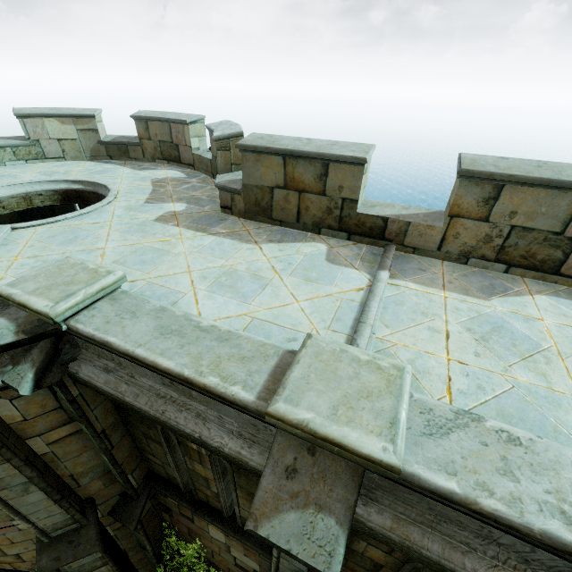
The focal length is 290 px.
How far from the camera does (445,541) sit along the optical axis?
235 centimetres

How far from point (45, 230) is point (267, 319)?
4872mm

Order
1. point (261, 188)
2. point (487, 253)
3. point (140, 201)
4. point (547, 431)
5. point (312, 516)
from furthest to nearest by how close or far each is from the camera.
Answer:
point (140, 201), point (261, 188), point (487, 253), point (547, 431), point (312, 516)

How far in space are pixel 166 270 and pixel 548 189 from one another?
214 inches

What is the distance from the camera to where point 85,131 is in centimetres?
957

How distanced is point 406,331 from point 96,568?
25.8ft

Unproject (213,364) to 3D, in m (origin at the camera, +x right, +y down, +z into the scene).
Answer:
(-0.69, 0.74, 2.70)

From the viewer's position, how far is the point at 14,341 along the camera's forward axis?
10.4 feet

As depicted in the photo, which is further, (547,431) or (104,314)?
(104,314)

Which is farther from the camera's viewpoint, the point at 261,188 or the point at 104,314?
the point at 261,188

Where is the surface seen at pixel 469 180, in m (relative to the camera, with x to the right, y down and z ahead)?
(2.65, -1.51, 4.12)

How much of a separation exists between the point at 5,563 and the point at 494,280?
35.6 feet

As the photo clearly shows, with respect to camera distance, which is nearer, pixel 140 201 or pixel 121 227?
pixel 121 227

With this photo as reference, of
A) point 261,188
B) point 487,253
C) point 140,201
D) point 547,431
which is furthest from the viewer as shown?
point 140,201

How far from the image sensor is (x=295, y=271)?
4414 mm

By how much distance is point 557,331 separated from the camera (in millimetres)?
3471

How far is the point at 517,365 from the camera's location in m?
3.01

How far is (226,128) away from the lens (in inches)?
267

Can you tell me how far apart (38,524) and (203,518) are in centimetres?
274

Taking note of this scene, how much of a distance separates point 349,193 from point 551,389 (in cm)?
367

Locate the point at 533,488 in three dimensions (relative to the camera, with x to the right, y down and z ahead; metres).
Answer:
(1.66, 1.36, 1.93)

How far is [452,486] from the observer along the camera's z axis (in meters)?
1.92

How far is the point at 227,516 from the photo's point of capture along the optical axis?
536cm
